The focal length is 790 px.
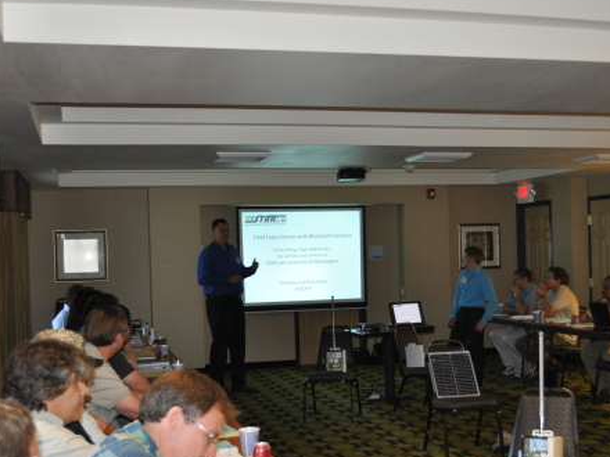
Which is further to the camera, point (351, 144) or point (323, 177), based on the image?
point (323, 177)

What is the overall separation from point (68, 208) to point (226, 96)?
6.41 meters

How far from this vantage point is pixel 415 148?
7.54 metres

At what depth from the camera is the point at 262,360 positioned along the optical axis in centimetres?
1119

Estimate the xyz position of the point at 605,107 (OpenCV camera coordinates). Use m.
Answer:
(2.14, -0.87, 5.54)

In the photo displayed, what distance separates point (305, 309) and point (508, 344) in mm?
2846

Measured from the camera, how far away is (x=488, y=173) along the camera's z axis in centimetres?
1152

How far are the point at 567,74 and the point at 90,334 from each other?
299 centimetres

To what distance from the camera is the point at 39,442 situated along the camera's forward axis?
2.53m

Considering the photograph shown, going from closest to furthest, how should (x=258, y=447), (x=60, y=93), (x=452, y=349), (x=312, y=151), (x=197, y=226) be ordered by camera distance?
1. (x=258, y=447)
2. (x=60, y=93)
3. (x=452, y=349)
4. (x=312, y=151)
5. (x=197, y=226)

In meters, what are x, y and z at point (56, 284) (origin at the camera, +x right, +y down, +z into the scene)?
(-3.27, 0.74, 10.55)

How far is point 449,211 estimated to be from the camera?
1172 centimetres

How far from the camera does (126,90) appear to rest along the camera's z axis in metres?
4.57

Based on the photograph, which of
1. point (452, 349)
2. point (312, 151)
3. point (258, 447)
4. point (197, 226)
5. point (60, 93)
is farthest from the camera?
point (197, 226)

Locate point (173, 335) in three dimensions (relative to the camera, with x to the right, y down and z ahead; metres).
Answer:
(-1.75, 1.44, 10.61)

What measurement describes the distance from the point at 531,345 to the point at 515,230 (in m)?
3.43

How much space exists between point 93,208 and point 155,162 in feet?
8.48

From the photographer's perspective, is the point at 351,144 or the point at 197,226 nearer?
the point at 351,144

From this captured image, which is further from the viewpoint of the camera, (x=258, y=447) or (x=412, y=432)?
(x=412, y=432)

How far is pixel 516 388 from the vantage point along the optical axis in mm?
8867

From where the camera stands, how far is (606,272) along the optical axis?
1042 cm

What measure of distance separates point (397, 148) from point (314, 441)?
2.80m

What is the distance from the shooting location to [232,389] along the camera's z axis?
373 inches
